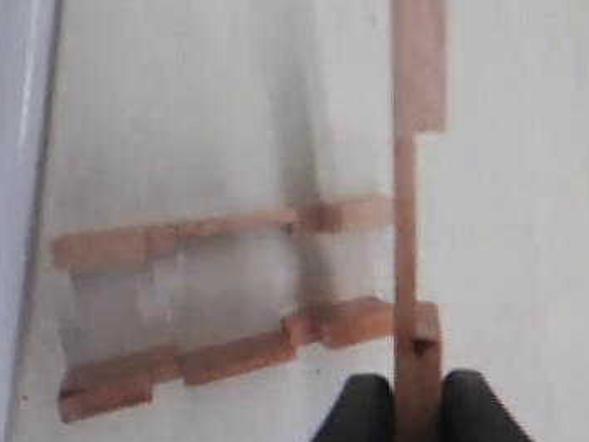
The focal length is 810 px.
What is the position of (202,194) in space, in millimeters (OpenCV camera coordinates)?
(-22, -6, 199)

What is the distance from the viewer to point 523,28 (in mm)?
210

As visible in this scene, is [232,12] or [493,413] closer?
[493,413]

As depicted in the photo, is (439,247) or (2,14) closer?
(2,14)

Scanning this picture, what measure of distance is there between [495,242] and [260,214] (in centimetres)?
6.3

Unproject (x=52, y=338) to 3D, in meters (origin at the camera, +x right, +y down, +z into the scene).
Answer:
(-0.055, 0.027, 0.195)

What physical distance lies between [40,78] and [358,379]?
11.1cm

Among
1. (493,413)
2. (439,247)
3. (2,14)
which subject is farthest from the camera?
(439,247)

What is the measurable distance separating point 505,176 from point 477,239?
0.018 meters

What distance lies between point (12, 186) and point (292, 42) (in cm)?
7.2

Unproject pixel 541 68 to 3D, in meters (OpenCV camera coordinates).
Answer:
(0.065, -0.040, 0.212)

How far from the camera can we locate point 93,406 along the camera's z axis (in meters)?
0.197

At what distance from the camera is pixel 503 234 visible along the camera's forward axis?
214mm

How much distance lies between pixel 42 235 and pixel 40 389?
0.036m

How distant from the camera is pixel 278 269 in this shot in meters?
0.204

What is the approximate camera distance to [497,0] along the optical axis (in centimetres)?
20.9

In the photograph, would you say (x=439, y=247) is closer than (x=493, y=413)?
No

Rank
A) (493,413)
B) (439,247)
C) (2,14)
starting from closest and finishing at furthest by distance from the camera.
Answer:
(493,413) < (2,14) < (439,247)

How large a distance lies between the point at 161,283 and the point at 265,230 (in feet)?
0.091

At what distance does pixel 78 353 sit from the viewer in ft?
0.646

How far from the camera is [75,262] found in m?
0.195

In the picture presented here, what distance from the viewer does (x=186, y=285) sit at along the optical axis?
20.0cm

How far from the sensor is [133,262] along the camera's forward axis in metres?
0.198
